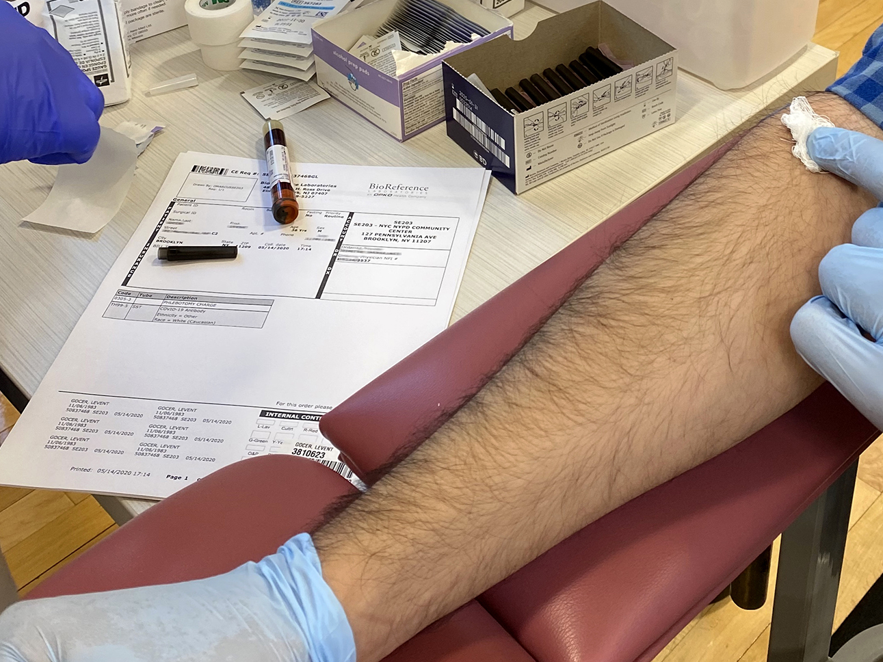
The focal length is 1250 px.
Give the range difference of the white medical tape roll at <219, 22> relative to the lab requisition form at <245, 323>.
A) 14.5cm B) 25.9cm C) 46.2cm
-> A
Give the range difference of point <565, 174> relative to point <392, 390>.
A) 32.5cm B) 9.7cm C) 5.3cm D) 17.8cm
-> D
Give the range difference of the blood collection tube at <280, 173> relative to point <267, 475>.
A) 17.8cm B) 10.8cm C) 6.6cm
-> A
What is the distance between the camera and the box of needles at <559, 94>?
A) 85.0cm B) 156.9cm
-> A
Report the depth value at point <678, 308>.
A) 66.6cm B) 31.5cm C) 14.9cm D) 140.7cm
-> A
